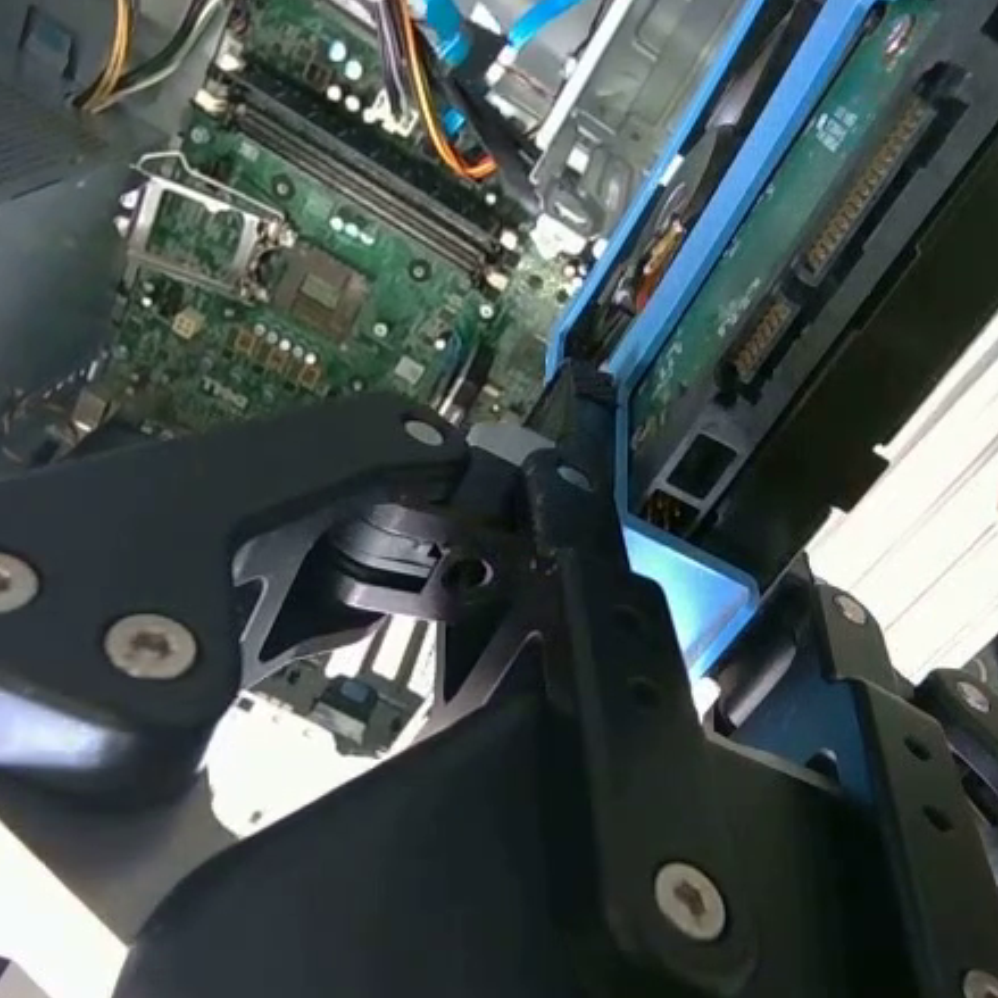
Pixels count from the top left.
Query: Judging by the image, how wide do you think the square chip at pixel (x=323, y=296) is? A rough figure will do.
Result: 0.04m.
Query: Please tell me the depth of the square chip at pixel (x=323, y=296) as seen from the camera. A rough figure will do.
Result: 0.46m.
